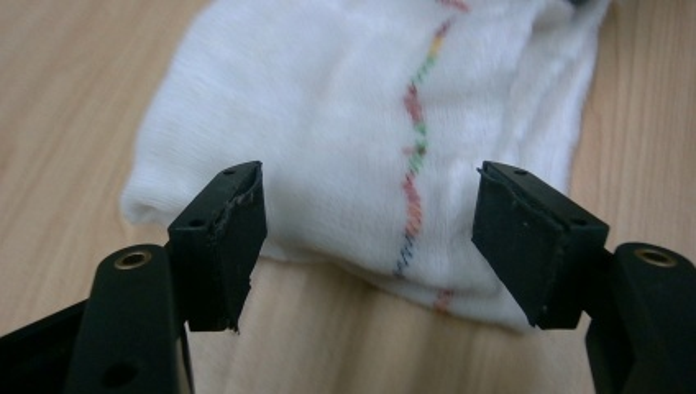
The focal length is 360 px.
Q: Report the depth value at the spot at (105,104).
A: The camera is 165 millimeters from the spot at (105,104).
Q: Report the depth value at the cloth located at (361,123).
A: The camera is 123 millimeters from the cloth located at (361,123).
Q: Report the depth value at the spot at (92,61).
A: The camera is 176 millimeters from the spot at (92,61).
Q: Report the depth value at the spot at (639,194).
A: The camera is 117 millimeters from the spot at (639,194).
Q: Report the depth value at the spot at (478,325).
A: The camera is 111 millimeters from the spot at (478,325).
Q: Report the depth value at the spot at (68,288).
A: The camera is 135 millimeters from the spot at (68,288).
